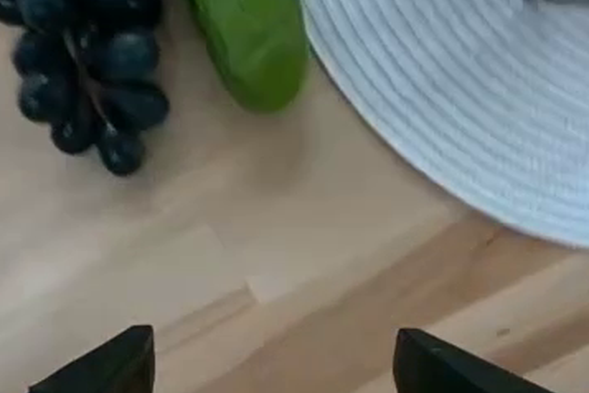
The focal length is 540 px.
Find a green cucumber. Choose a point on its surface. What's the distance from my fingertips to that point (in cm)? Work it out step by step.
Where the fingertips would meet: at (285, 354), depth ~ 11.0 cm
Green cucumber: at (246, 25), depth ~ 16.8 cm
Ahead = object depth - fingertip depth = 16.8 - 11.0 = 5.8 cm
Right of the fingertips ~ -0.7 cm
Down from the fingertips ~ -9.3 cm
Total distance = sqrt(ahead**2 + right**2 + down**2) = sqrt(5.8**2 + (-0.7)**2 + (-9.3)**2) = 11.0 cm
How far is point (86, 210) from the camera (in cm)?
21.2
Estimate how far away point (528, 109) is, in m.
0.205
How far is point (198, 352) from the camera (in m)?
0.230
